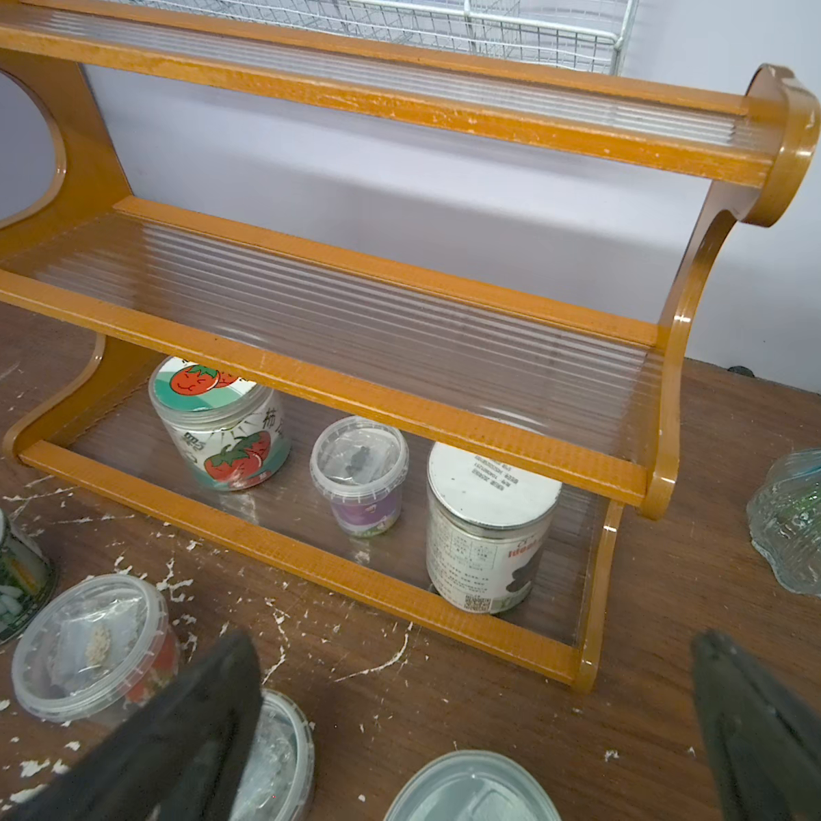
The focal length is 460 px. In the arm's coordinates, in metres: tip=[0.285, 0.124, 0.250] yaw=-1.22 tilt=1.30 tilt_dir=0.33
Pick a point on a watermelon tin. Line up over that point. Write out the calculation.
Watermelon tin: pixel (468, 788)
Going straight down, the gripper lands at: (451, 791)
Gap right in the picture ≈ 0.007 m
Gap up in the picture ≈ 0.001 m
Picture right, in the arm's axes = (cos(yaw), sin(yaw)) = (cos(-1.22), sin(-1.22)) = (0.344, -0.939)
Picture up, in the arm's axes = (-sin(yaw), cos(yaw)) = (0.939, 0.344)
Move = gap right × picture right + gap up × picture up = 0.007 × (0.344, -0.939) + 0.001 × (0.939, 0.344) = (0.003, -0.006) m
New position = tip + move = (0.285, 0.124) + (0.003, -0.006) = (0.288, 0.118) m
Distance to move = √(0.003² + (-0.006)²) = 0.007 m
Lined up already (within 0.02 m)? 0.007 < 0.02, so yes
